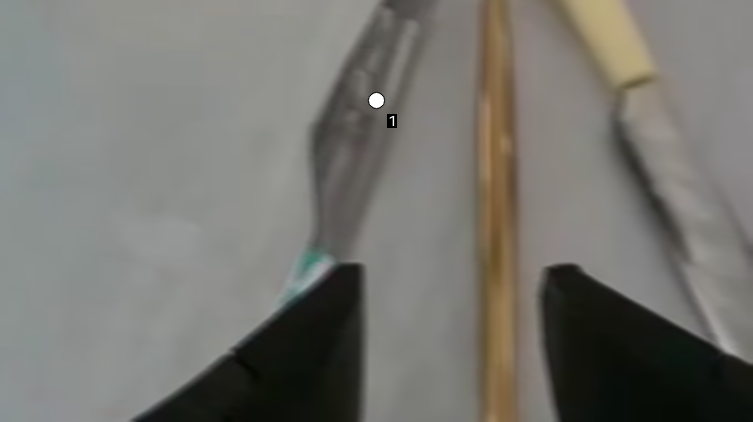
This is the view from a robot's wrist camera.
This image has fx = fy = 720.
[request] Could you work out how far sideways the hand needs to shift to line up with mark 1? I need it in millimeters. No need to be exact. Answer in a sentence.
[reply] I'd say 13 mm to the left.
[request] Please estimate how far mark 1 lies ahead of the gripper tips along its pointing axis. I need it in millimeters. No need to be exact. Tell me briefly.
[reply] Looks like 71 mm.
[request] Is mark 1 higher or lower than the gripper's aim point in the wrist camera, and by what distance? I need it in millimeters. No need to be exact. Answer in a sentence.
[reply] I'd say 13 mm up.
